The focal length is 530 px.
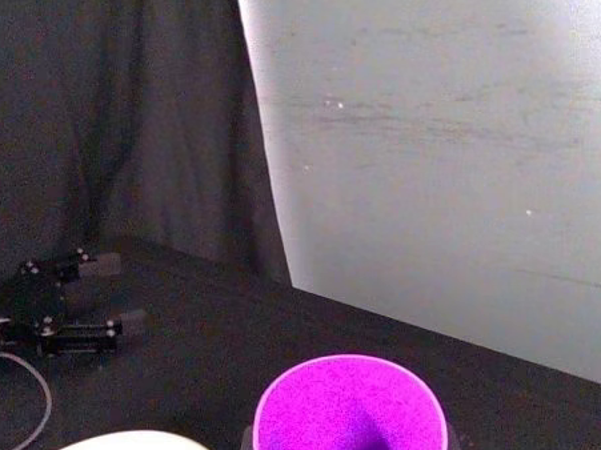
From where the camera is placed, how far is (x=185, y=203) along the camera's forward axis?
0.97 metres

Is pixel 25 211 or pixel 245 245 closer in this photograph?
pixel 25 211

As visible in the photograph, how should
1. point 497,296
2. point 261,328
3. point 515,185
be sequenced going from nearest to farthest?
point 261,328, point 515,185, point 497,296

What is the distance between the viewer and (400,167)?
835 mm

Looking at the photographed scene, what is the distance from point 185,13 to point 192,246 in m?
0.40

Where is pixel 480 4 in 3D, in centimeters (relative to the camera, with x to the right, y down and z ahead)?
(23.4, -28.6, 68.8)

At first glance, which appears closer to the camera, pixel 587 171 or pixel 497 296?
pixel 587 171

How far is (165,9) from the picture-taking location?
87.4 cm

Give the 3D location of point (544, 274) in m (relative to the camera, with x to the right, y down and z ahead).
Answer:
(0.345, 0.071, 0.730)

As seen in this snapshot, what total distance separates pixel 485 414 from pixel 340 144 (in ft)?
1.92

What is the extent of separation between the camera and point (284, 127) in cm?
98.0

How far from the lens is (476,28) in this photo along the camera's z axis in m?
0.70

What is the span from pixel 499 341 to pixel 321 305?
0.37 meters

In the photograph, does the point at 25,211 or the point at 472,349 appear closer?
the point at 472,349

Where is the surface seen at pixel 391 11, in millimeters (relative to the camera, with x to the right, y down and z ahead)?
(132, -311, 774)

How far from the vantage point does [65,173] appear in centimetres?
84.2

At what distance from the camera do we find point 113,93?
86.2 centimetres

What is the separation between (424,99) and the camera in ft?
2.55

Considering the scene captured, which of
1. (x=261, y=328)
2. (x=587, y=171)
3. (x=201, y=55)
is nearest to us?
(x=261, y=328)

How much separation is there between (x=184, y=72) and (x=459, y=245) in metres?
0.54

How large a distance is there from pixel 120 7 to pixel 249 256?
17.97 inches

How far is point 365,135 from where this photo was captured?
2.834 feet

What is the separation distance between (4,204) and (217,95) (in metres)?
0.38
